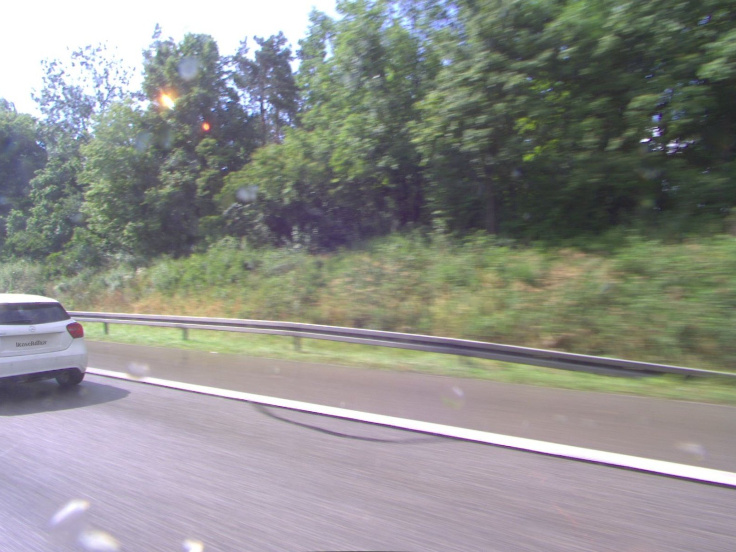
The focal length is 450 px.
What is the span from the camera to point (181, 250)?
2376 centimetres

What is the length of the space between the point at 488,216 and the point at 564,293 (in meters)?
6.15

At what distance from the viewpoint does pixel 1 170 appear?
35.6 meters

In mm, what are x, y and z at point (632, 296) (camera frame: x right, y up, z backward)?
(5809, -443, -10077)

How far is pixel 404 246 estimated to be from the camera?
49.3 feet

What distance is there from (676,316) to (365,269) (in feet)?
27.3

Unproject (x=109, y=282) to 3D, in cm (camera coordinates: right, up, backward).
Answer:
(-1286, -32, -2217)

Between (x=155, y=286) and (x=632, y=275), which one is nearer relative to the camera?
(x=632, y=275)

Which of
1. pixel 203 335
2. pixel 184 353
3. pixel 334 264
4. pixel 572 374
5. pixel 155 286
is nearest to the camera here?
pixel 572 374

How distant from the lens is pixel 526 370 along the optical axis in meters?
7.88

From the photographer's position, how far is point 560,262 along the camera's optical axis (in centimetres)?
1264

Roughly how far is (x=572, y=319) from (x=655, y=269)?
2.18 metres

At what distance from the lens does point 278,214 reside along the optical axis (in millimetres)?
20334

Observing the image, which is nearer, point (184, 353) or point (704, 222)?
point (184, 353)

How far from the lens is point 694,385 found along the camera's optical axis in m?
6.53

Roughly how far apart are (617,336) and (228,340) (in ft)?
34.2

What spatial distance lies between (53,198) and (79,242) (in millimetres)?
7754

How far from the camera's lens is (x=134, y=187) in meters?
23.7

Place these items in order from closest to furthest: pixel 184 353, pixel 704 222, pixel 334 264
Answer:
1. pixel 184 353
2. pixel 704 222
3. pixel 334 264

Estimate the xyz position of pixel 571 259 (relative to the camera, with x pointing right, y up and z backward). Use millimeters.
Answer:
(5560, 439, -12539)

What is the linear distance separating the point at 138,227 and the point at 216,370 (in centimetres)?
1732

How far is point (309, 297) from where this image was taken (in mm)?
14886

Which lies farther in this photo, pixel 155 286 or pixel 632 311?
pixel 155 286
